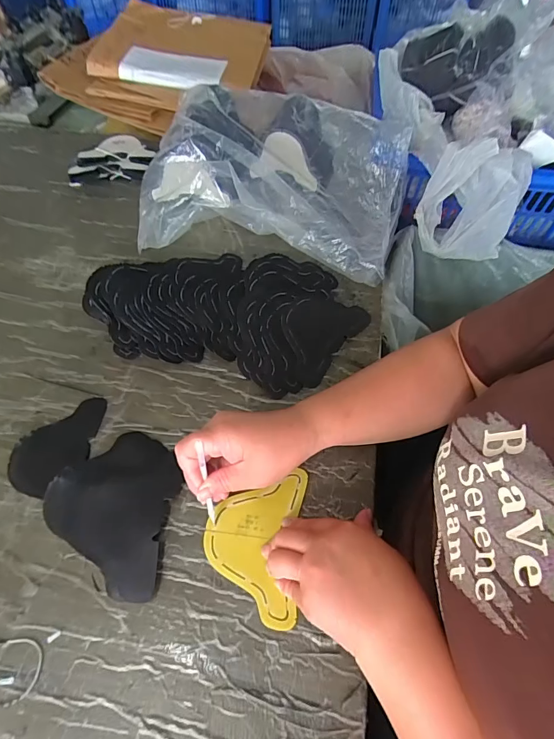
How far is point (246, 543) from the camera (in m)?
0.373
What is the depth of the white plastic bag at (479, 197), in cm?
66.2
